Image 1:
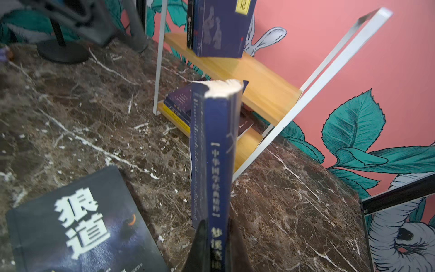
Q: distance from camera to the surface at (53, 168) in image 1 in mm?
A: 286
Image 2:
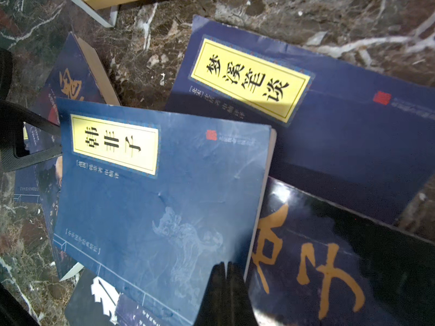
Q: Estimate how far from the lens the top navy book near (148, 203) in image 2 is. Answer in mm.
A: 132
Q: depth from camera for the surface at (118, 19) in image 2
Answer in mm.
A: 234
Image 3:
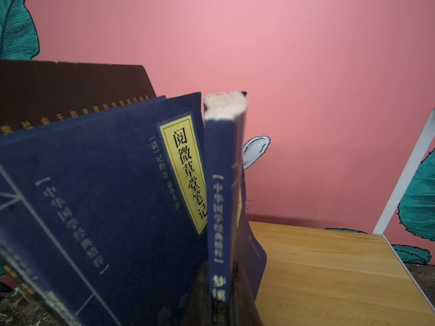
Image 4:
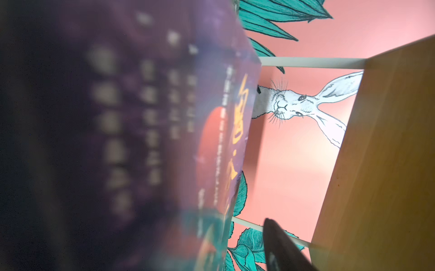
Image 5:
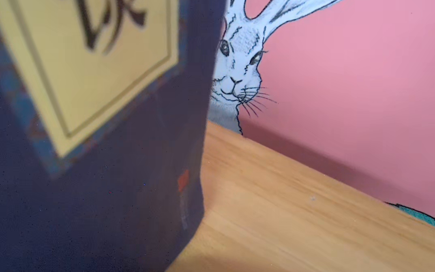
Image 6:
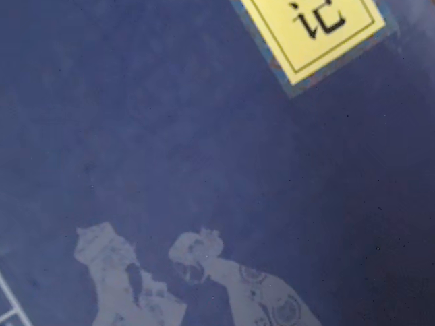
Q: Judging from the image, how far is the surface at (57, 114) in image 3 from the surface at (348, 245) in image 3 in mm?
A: 305
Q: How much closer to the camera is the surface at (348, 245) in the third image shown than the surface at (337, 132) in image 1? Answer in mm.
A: 306
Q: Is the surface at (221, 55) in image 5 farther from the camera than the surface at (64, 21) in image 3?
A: no
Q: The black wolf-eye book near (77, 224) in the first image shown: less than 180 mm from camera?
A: no
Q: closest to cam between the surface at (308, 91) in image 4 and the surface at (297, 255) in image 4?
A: surface at (297, 255) in image 4
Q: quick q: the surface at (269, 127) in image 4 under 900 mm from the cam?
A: yes
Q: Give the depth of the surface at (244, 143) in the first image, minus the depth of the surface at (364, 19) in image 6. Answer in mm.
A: 336
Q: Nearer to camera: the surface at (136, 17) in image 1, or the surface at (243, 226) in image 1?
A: surface at (136, 17) in image 1
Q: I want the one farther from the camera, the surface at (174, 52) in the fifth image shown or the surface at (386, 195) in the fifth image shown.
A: surface at (386, 195) in the fifth image shown
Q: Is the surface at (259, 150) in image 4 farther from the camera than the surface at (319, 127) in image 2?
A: yes
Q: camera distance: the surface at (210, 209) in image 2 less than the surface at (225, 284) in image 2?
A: no
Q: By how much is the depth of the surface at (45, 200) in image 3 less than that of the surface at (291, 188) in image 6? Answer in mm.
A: 39
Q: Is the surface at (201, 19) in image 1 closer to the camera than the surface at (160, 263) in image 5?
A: no
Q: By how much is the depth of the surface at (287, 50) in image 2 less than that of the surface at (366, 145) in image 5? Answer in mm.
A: 210
